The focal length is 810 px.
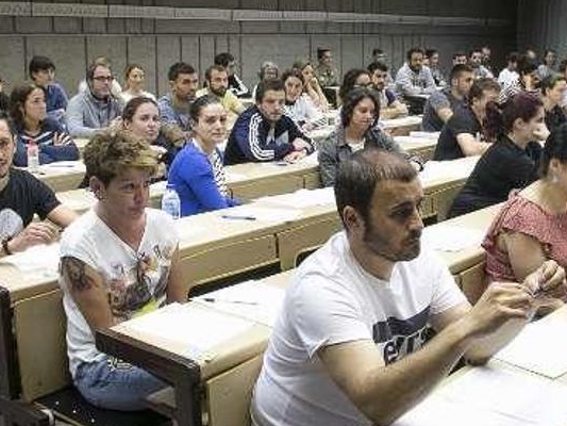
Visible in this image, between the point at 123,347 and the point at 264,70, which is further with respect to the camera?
the point at 264,70

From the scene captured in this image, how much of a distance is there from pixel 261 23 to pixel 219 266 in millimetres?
8642

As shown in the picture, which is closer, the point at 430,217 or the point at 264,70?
the point at 430,217

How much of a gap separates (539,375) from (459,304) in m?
0.30

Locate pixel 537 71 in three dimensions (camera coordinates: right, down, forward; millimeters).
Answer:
(3276, -1815, 10197)

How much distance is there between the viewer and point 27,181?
342 centimetres

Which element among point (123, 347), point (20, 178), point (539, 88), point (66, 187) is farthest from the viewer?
point (539, 88)

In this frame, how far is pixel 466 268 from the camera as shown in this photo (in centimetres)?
296

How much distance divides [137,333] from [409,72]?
8.90 m

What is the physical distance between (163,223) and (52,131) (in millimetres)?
3406

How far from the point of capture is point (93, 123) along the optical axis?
7.04m

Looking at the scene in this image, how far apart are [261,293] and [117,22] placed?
26.6 ft

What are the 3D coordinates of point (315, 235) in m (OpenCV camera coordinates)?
(0.15, 0.11, 3.82)

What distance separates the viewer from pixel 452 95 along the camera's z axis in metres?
7.35

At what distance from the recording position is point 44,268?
287 centimetres

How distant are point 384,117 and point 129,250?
659 centimetres

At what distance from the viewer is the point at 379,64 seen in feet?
30.5

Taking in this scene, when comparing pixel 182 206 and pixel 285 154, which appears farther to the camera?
pixel 285 154

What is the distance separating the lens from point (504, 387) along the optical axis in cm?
183

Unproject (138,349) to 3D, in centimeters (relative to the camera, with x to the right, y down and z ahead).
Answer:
(-38, 36, 218)

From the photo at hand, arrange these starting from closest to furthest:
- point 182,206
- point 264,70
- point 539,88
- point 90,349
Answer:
point 90,349
point 182,206
point 539,88
point 264,70

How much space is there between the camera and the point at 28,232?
10.00 feet

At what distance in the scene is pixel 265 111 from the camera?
18.4 ft
